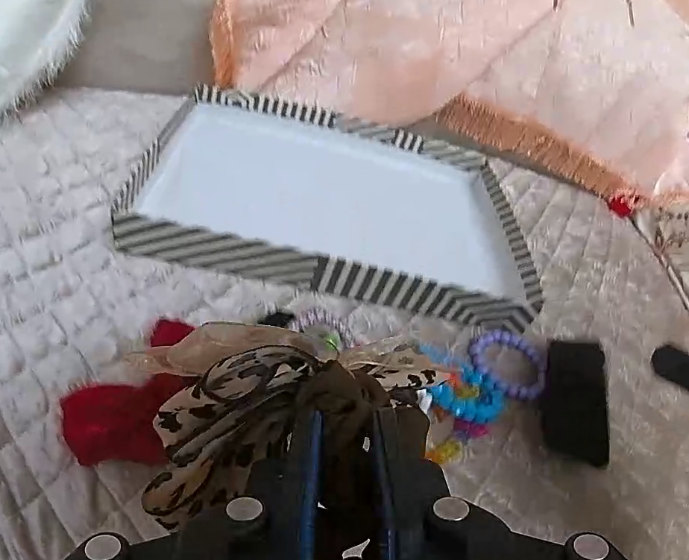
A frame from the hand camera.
Prompt: Measure the straight-line distance from the surface at x=38, y=426 to the surface at x=84, y=145.
Response: The straight-line distance between the surface at x=38, y=426 and the surface at x=84, y=145 is 0.294 m.

Prompt: How much is the distance from the surface at x=411, y=297 to the surface at x=658, y=12?
Response: distance from the surface at x=411, y=297 to the surface at x=658, y=12 is roughly 0.709 m

Prompt: The surface at x=38, y=426 or the surface at x=84, y=145: which one is farther away from the camera?
Response: Of the pair the surface at x=38, y=426 and the surface at x=84, y=145, the one farther out is the surface at x=84, y=145.

Prompt: Of the surface at x=658, y=12 and the surface at x=296, y=162, which lies nearer to the camera?
Response: Of the surface at x=296, y=162 and the surface at x=658, y=12, the one nearer the lens is the surface at x=296, y=162.

Prompt: Where along the depth axis is the surface at x=349, y=156, counting from the camera?
Response: Looking through the camera, the surface at x=349, y=156 is about 0.476 m away.

